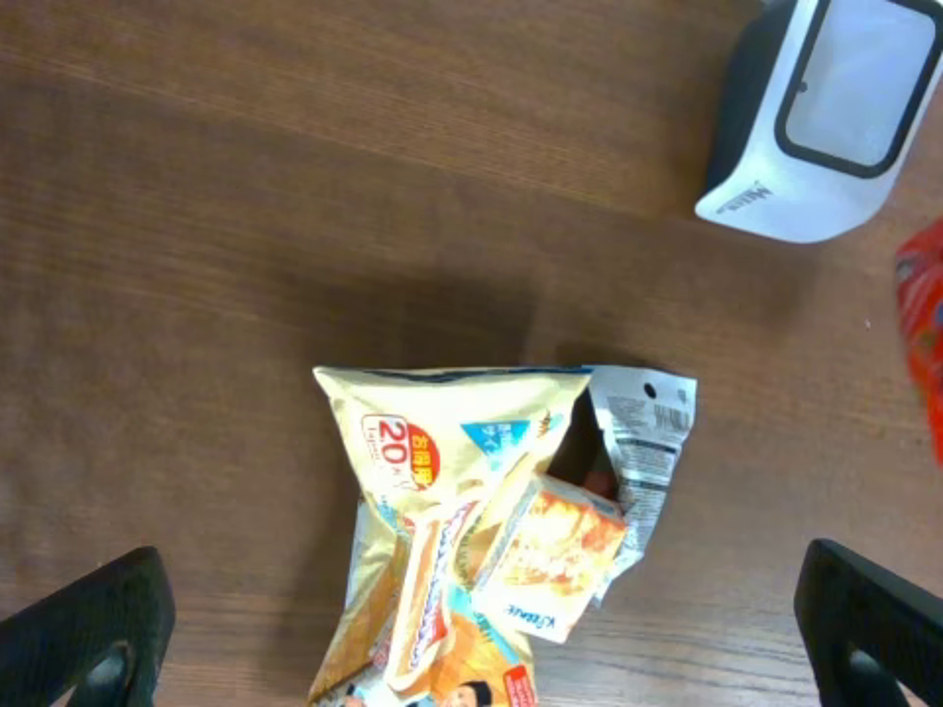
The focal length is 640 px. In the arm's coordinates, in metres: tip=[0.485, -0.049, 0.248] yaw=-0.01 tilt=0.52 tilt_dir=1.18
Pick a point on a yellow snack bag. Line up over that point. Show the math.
Yellow snack bag: pixel (450, 433)
Where the gripper would land: (398, 443)
Offset right in the image ≈ 0.023 m
Offset up in the image ≈ 0.004 m
Image right, in the arm's axes = (cos(yaw), sin(yaw)) = (cos(-0.01), sin(-0.01)) = (1.000, -0.010)
Image up, in the arm's axes = (-sin(yaw), cos(yaw)) = (0.010, 1.000)
Move = offset right * image right + offset up * image up = 0.023 * (1.000, -0.010) + 0.004 * (0.010, 1.000) = (0.023, 0.004) m
Target = tip + move = (0.485, -0.049) + (0.023, 0.004) = (0.508, -0.045) m
Length of the move = sqrt(0.023^2 + 0.004^2) = 0.023 m
Lined up before the move (within 0.02 m)? 0.023 >= 0.02, so no
